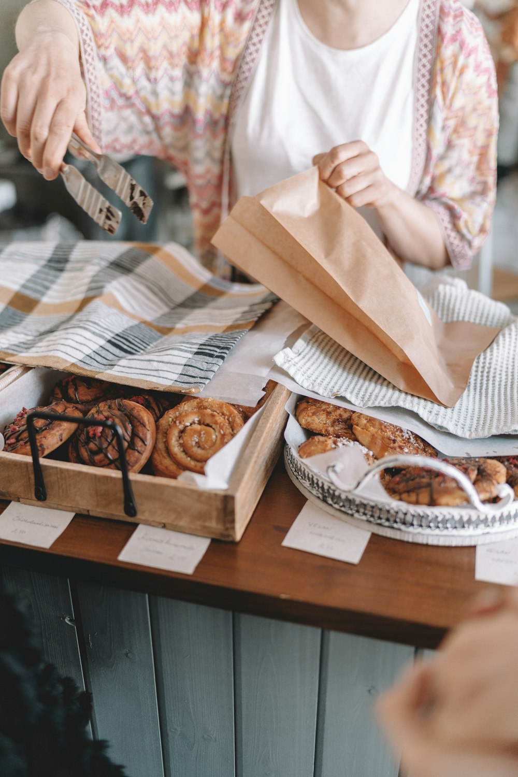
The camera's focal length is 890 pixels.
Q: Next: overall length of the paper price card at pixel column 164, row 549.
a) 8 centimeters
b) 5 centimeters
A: a)
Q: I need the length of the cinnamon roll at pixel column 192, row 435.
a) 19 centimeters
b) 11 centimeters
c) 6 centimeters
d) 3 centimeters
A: b)
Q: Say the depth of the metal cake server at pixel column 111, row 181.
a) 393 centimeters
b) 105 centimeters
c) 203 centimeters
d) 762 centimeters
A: b)
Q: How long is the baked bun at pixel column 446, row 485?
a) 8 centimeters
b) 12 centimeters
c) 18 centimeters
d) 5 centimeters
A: b)
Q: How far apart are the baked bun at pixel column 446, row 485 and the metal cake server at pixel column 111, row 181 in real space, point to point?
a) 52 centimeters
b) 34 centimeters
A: a)
